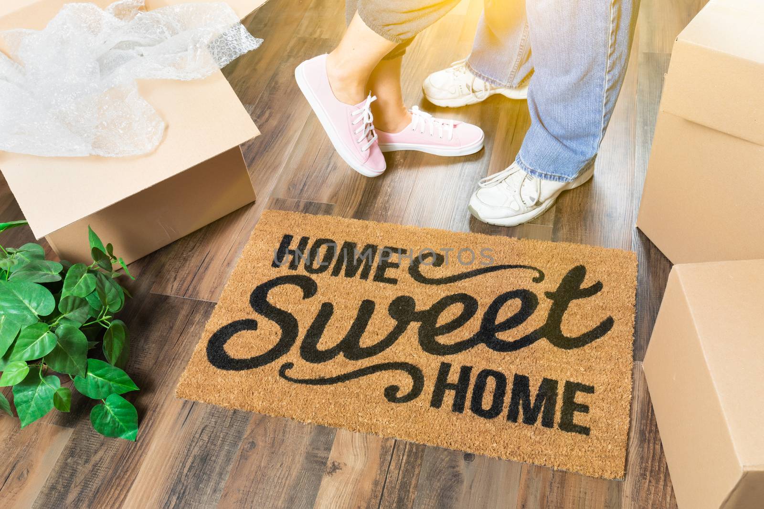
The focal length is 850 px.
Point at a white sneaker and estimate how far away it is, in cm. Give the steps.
Pixel: (517, 196)
Edges: (468, 207), (594, 173)
Size in pixels = sqrt((594 - 468)^2 + (207 - 173)^2) = 131 px
Real size ≈ 23.2 cm
Depth = focal length * real size / size in pixels = 850 * 23.2 / 131 = 150.5 cm
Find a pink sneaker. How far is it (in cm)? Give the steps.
Pixel: (342, 119)
Edges: (303, 62), (380, 174)
Size in pixels = sqrt((380 - 303)^2 + (174 - 62)^2) = 136 px
Real size ≈ 24.8 cm
Depth = focal length * real size / size in pixels = 850 * 24.8 / 136 = 155.0 cm
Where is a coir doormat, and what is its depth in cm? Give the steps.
Pixel: (429, 337)
Edges: (216, 310), (628, 364)
Size in pixels = sqrt((628 - 216)^2 + (364 - 310)^2) = 416 px
Real size ≈ 67.0 cm
Depth = focal length * real size / size in pixels = 850 * 67.0 / 416 = 136.9 cm
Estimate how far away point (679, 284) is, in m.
1.169
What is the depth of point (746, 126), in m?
1.186
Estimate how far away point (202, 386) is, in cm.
134.8
